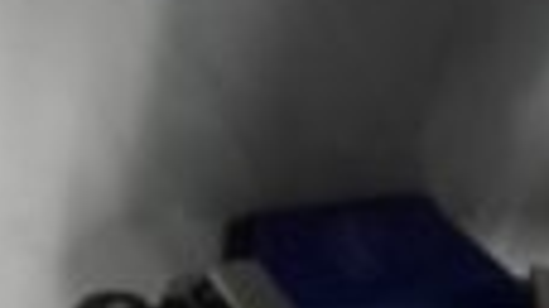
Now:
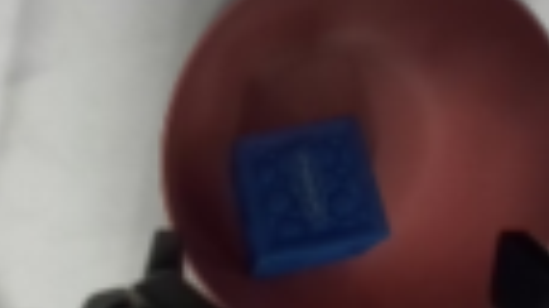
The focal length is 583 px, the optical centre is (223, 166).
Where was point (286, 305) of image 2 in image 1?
out of view
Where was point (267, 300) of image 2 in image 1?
out of view
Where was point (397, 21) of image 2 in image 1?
out of view
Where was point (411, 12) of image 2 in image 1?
out of view
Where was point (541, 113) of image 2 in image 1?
out of view
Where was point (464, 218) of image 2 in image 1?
out of view
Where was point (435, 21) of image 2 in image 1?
out of view
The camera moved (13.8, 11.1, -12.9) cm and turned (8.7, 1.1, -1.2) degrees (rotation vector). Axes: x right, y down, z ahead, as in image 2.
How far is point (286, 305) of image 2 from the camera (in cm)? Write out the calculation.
In image 1: out of view, so can't triangulate
Depth ≈ 26.8 cm
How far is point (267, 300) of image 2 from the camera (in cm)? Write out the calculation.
In image 1: out of view, so can't triangulate
Depth ≈ 26.4 cm
